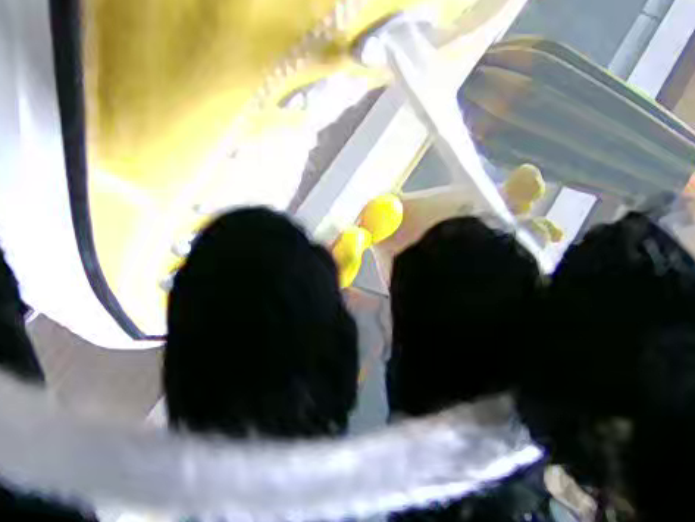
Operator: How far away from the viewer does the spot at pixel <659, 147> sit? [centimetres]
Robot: The depth is 66 centimetres.
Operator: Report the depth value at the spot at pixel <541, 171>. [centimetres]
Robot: Looks like 64 centimetres.
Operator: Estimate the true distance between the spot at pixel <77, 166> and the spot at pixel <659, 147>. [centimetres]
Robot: About 60 centimetres apart.
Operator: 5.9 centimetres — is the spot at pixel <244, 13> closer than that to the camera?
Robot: nope
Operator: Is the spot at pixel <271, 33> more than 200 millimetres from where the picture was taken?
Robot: nope
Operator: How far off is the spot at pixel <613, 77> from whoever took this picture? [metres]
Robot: Roughly 0.67 metres from the viewpoint.
